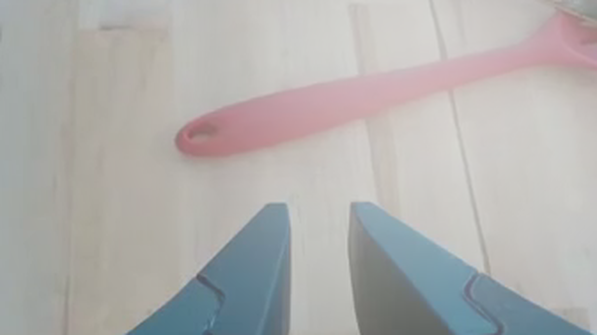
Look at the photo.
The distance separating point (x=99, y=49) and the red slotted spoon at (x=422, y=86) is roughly 0.149 m.
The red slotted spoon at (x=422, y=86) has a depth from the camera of 0.266 m.
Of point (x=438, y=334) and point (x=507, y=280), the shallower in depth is point (x=438, y=334).
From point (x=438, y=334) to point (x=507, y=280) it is 0.204 m.
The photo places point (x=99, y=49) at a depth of 0.258 m.
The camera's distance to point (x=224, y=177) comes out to 0.250 m.
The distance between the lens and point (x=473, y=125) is 0.278 m.
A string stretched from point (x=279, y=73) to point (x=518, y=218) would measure 0.128 m.
